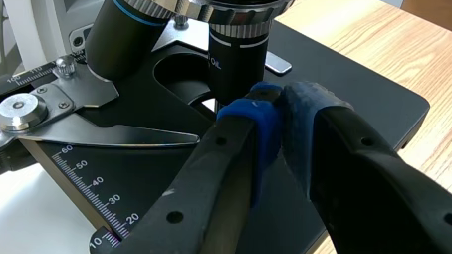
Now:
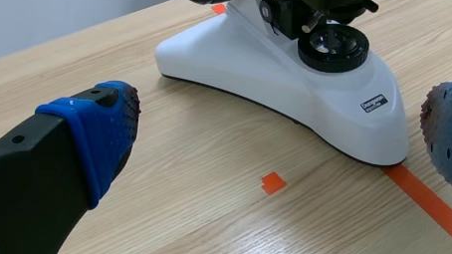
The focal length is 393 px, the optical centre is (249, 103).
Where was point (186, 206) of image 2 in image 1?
out of view
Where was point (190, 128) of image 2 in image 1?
out of view
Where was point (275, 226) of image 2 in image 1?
out of view
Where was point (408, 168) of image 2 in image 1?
out of view
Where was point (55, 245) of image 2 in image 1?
on the gripper
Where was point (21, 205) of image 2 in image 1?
on the gripper
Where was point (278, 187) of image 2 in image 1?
out of view
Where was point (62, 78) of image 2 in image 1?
out of view
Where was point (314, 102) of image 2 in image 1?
out of view
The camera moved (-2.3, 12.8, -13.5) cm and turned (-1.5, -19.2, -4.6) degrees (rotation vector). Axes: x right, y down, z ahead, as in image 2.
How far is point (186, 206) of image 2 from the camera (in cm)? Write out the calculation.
In image 1: out of view, so can't triangulate
Depth by eye ≈ 34.7 cm
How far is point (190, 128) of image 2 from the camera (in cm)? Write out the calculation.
In image 1: out of view, so can't triangulate
Depth by eye ≈ 41.7 cm
